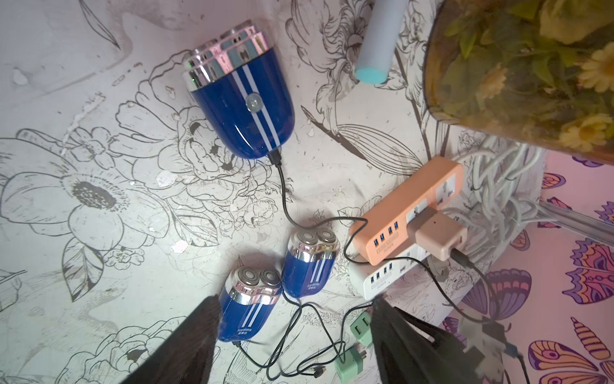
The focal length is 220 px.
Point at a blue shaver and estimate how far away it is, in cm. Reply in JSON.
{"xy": [233, 76], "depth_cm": 12.0}
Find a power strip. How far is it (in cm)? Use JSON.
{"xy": [433, 186], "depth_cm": 25.7}
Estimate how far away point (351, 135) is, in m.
0.214
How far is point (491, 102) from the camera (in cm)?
18.1
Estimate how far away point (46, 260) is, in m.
0.144
